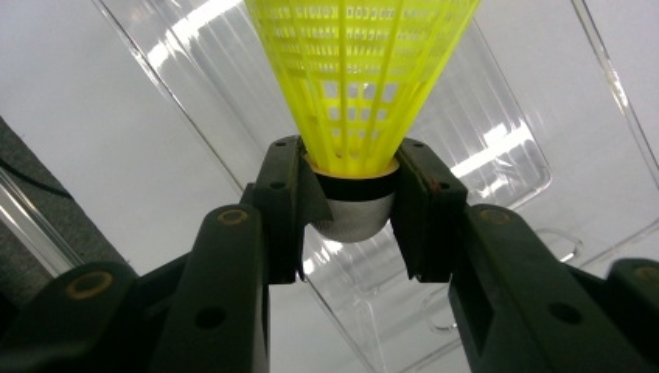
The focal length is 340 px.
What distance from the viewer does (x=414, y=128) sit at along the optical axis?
212 millimetres

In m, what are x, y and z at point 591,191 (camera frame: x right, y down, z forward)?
(0.178, 0.003, 0.228)

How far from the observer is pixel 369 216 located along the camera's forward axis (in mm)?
99

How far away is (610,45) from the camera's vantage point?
0.682ft

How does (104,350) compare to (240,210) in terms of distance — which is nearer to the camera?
(104,350)

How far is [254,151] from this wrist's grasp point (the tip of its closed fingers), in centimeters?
11.7

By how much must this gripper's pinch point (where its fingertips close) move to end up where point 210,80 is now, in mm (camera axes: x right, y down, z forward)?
(-76, -59, 94)

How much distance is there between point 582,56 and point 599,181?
0.272 ft

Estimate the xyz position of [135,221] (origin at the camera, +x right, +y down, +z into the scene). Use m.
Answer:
(-0.126, 0.022, 0.218)

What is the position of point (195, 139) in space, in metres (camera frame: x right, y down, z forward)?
(-0.083, -0.030, 0.208)

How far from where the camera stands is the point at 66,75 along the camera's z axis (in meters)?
0.198

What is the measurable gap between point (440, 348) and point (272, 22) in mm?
251

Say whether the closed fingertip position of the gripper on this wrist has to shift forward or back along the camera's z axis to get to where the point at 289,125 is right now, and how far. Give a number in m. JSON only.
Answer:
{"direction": "forward", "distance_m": 0.101}

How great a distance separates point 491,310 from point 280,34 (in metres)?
0.075

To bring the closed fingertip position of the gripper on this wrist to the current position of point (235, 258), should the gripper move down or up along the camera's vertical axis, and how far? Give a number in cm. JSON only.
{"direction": "down", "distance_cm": 1.8}

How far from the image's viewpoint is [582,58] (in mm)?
209

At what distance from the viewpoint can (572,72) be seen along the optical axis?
21.0 centimetres

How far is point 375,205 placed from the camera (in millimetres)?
98

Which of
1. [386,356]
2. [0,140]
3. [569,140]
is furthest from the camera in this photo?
[0,140]

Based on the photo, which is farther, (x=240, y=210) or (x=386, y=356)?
(x=386, y=356)

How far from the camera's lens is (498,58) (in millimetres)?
206

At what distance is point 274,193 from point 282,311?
17.8 cm

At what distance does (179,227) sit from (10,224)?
1094mm

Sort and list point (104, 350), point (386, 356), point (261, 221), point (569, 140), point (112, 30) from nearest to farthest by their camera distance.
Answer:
point (104, 350) → point (261, 221) → point (112, 30) → point (569, 140) → point (386, 356)

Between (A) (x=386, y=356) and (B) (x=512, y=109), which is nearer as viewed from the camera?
(B) (x=512, y=109)

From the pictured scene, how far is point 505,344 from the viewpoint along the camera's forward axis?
57 mm

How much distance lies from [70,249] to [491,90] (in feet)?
3.855
